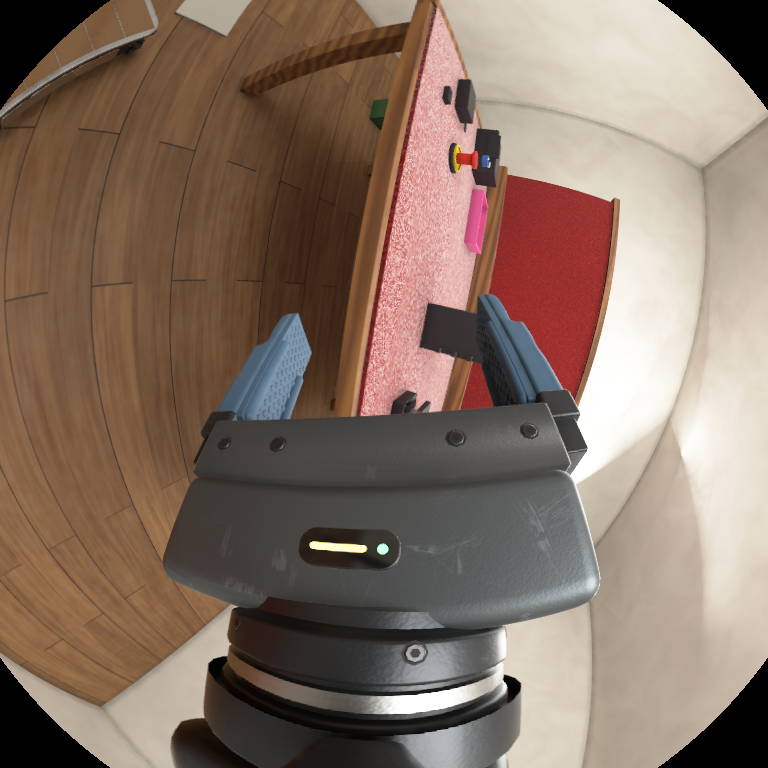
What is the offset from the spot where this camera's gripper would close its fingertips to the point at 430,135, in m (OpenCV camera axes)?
(0.099, -0.509, 0.296)

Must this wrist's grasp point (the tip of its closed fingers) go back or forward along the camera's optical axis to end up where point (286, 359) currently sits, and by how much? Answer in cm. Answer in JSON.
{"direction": "back", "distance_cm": 1.9}

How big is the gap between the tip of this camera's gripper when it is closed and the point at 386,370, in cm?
46.6

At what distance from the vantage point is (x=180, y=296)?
738 millimetres

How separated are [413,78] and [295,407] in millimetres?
1525

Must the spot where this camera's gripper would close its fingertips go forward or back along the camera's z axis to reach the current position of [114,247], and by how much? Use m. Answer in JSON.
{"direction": "forward", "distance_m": 0.315}

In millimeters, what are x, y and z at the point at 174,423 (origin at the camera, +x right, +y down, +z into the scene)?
(-767, 145, 838)

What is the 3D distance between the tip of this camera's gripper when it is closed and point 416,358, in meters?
0.669

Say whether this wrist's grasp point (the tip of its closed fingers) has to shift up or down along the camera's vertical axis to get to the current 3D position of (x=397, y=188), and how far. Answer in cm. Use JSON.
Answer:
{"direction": "up", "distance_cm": 31.0}

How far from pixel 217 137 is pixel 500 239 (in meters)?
1.467

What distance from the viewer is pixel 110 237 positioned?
441mm

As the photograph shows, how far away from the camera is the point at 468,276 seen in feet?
4.200

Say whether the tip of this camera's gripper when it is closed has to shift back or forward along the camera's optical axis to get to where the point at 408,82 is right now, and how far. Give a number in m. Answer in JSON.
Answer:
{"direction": "forward", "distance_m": 0.170}

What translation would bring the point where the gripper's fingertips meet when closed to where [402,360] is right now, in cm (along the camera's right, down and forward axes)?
(4.3, -2.6, 54.8)

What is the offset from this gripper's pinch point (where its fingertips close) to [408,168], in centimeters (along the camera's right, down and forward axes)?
(4.3, -36.4, 26.7)

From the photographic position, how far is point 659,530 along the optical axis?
110.4cm

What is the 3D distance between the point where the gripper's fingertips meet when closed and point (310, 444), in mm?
98

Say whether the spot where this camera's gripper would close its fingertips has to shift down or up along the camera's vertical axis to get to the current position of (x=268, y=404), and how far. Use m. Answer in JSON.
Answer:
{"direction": "down", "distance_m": 0.041}

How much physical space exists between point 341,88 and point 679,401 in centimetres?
302.6

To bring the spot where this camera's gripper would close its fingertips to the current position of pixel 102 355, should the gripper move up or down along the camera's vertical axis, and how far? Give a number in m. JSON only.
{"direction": "up", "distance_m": 0.050}
